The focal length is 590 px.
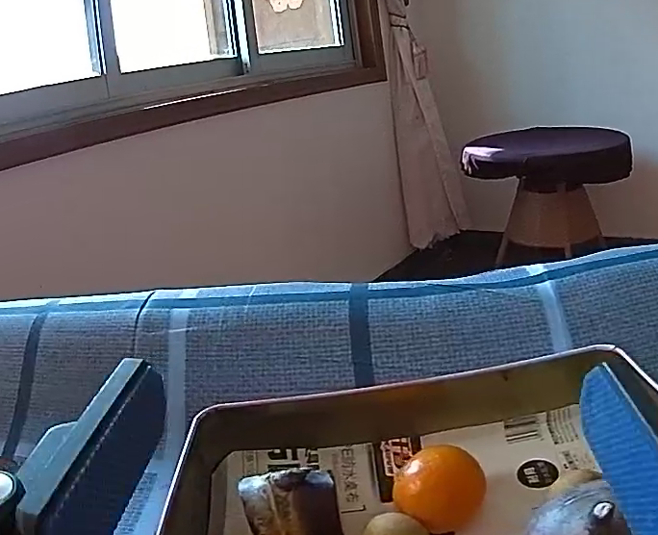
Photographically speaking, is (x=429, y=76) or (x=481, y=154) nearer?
(x=481, y=154)

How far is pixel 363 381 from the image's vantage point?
30.7cm

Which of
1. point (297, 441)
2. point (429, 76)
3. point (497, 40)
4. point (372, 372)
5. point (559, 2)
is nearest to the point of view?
point (297, 441)

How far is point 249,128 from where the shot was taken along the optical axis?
1.717 metres

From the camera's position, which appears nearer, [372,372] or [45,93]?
[372,372]

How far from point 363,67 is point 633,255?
2042 millimetres

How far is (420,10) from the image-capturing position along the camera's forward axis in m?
2.396

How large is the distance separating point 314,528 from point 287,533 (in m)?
0.010

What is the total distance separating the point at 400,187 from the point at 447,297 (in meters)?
2.159

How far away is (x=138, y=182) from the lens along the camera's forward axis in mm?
1411

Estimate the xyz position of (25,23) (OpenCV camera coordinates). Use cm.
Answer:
(-73.5, -55.6, 118.6)

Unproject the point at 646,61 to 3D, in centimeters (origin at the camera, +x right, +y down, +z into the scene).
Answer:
(124.0, -78.6, 196.4)

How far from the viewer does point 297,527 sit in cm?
20.9

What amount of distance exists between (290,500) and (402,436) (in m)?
0.080

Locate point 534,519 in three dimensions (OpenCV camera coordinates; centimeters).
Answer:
(6.9, 8.8, 18.2)

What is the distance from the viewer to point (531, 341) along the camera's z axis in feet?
0.978

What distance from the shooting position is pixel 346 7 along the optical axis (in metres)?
2.128

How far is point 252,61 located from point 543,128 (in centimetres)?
116.4

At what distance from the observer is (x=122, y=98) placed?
1.411 meters

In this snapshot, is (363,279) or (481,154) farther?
(363,279)

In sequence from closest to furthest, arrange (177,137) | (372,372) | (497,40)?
(372,372)
(177,137)
(497,40)

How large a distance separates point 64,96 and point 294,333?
1209mm

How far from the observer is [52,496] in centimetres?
7.8
